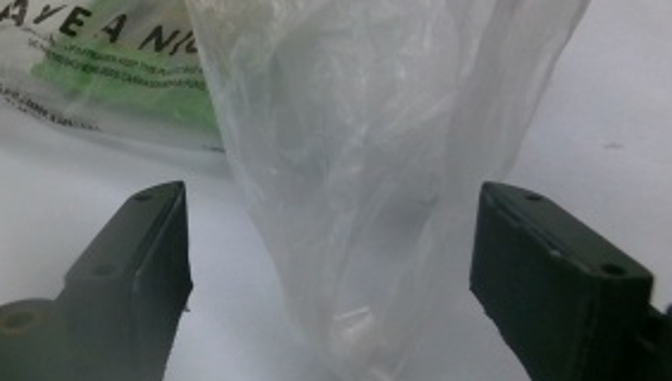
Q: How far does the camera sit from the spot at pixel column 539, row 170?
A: 20.1 cm
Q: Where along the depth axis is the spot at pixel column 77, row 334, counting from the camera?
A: 6.7 cm
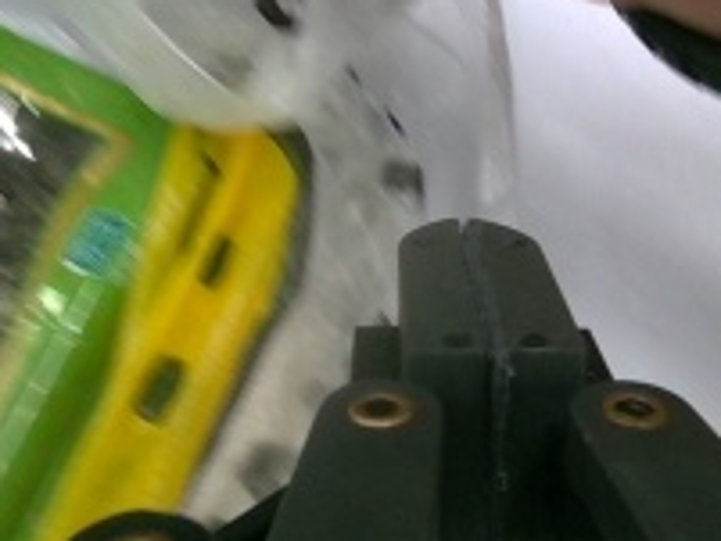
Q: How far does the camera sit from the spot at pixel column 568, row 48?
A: 26.3 cm
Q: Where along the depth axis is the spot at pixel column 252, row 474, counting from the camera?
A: 14.8 cm
